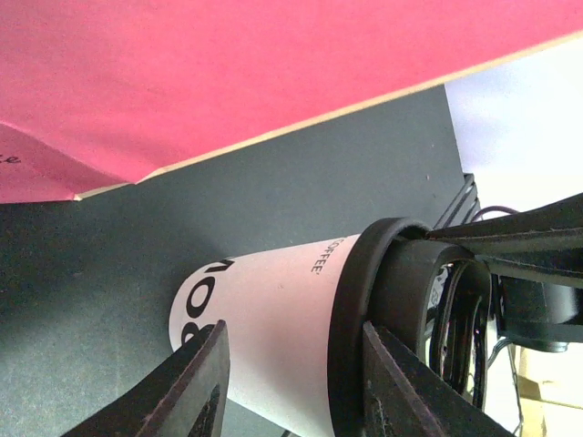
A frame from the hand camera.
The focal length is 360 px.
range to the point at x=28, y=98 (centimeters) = 7.2
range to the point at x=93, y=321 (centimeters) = 14.2
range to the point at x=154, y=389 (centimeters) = 6.1
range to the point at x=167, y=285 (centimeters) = 16.8
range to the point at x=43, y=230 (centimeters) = 13.1
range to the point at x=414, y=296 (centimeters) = 9.3
